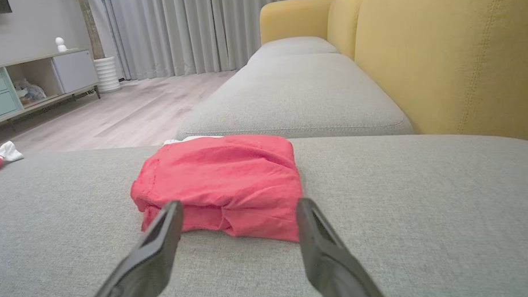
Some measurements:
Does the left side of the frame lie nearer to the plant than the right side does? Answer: Yes.
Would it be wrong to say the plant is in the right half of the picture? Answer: Yes.
